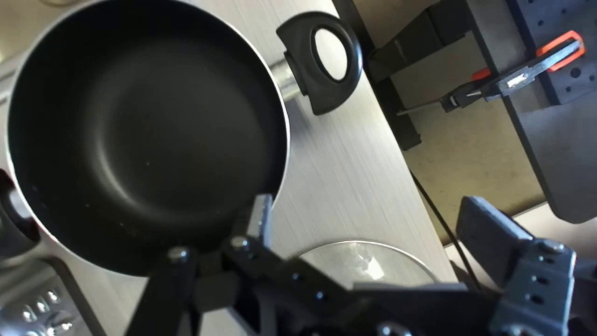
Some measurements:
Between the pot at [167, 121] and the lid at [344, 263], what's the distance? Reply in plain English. I get 26.3 cm.
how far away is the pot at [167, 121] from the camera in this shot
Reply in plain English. Depth: 38.9 cm.
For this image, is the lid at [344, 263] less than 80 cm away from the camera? Yes.
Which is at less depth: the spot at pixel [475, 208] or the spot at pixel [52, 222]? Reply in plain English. That would be the spot at pixel [475, 208].
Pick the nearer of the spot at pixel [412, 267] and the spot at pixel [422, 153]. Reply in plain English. The spot at pixel [412, 267] is closer to the camera.
